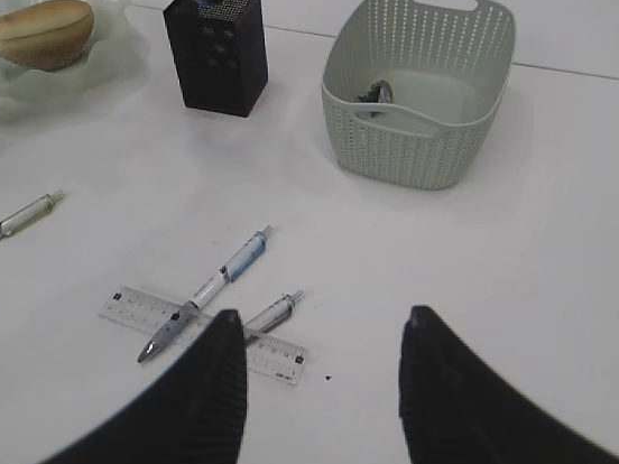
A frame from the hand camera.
<question>After a quarter turn clockwise of the image, which of the ruler at pixel <279, 359> or the white pen at pixel <39, 207> lies closer to the left edge?</question>
<answer>the ruler</answer>
<question>Camera's view: is leftward or rightward the way to push the ruler at pixel <279, 359> so it ends up touching the white pen at pixel <39, 207>?</question>
<answer>leftward</answer>
<question>A speaker who always confuses left and right asks for 'the left one' of the grey pen at pixel <251, 251> and the white pen at pixel <39, 207> in this picture. Which do they actually want, the grey pen at pixel <251, 251> or the white pen at pixel <39, 207>?</question>
<answer>the grey pen</answer>
